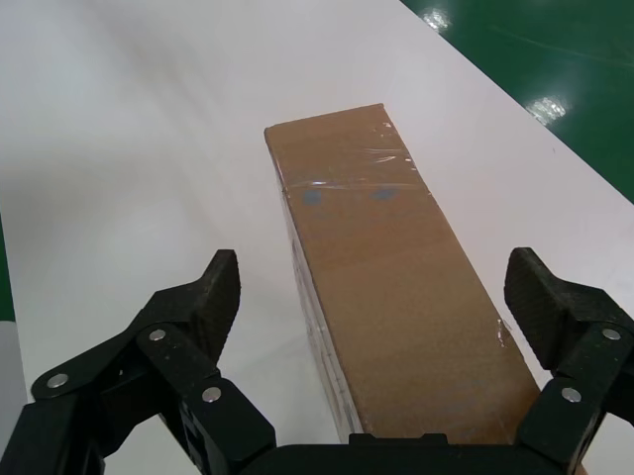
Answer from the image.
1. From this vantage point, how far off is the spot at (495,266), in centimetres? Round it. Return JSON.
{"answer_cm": 42}
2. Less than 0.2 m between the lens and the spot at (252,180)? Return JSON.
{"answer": false}
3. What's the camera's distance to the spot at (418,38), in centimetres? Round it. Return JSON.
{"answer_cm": 60}
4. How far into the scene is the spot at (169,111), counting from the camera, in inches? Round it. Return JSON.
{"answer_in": 23}
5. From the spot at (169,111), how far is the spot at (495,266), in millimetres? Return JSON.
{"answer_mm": 445}
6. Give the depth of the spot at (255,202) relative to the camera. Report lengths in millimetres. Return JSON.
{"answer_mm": 486}
